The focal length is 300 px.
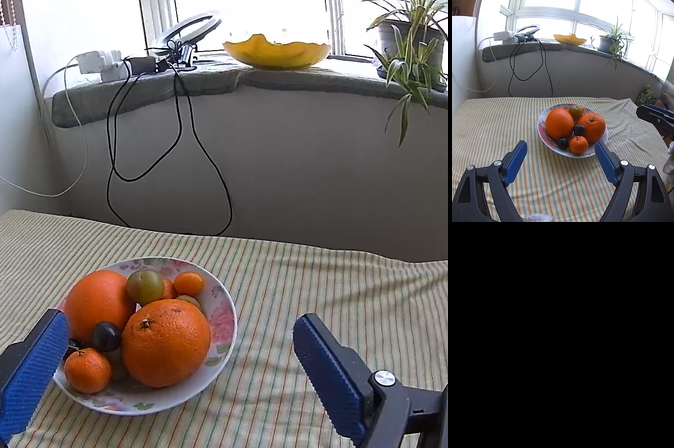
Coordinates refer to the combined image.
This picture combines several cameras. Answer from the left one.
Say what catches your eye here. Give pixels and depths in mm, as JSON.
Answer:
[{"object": "small mandarin", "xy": [87, 369], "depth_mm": 180}, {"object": "white flowered plate", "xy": [224, 314], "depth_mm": 255}, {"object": "greenish fruit", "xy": [143, 285], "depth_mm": 239}]

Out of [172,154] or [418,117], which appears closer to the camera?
[418,117]

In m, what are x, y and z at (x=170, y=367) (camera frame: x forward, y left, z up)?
(0.187, 0.034, -0.099)

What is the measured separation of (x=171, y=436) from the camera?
0.18m

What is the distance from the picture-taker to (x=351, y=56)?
96.6 centimetres

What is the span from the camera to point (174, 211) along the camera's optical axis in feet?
2.01

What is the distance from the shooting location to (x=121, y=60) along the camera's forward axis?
52.7 centimetres

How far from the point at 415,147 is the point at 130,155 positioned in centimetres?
53.1

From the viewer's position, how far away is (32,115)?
21.41 inches

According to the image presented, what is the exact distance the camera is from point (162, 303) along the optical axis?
221 millimetres

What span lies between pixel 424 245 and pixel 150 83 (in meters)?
0.61

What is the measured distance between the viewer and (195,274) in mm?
278

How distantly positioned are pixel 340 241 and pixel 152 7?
1138 mm

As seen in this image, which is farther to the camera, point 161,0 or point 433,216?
point 161,0

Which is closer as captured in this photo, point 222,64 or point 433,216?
point 433,216

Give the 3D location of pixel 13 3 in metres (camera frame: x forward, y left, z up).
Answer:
(0.397, 0.435, 0.503)

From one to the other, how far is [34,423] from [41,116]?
639 millimetres

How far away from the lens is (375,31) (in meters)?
0.34
